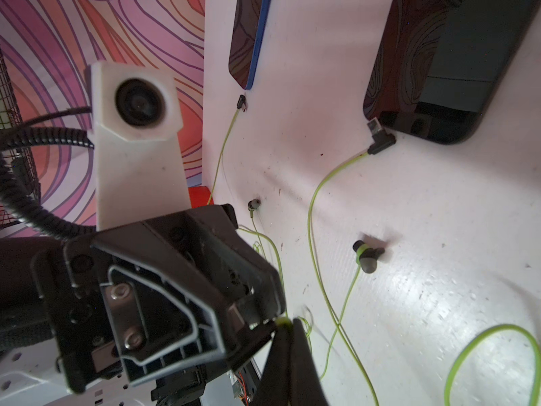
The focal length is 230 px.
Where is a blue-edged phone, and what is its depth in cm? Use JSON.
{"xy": [248, 42], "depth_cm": 28.5}
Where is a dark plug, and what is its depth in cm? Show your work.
Location: (378, 138)
Edges: (368, 121), (384, 149)
Size in the image = sqrt((384 - 368)^2 + (149 - 121)^2) = 32 px
Real size: about 2.2 cm
Depth = focal length * real size / size in the image = 230 * 2.2 / 32 = 15.8 cm
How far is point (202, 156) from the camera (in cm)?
51.6
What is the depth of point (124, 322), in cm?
10.3
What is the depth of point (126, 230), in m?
0.103
